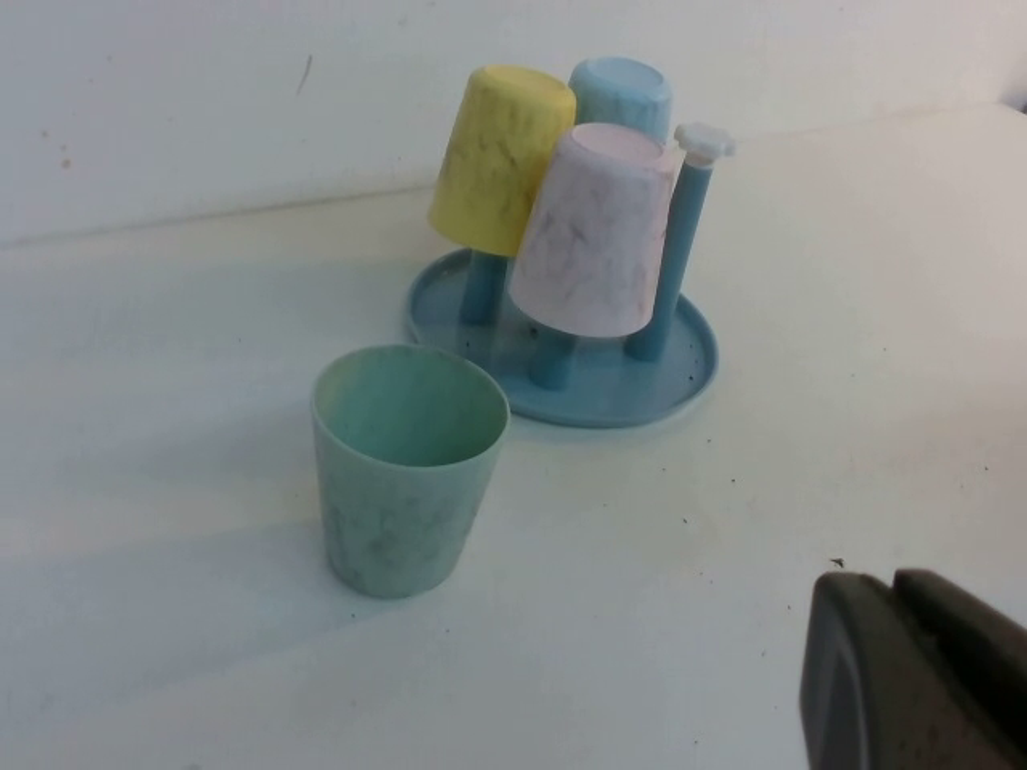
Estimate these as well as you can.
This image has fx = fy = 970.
estimated width of the mint-green cup at pixel [406, 470] = 6.4 centimetres
depth order the mint-green cup at pixel [406, 470] vs the blue cup stand at pixel [695, 364] - farther = the blue cup stand
the mint-green cup at pixel [406, 470] tip-to-tip length = 10.2 centimetres
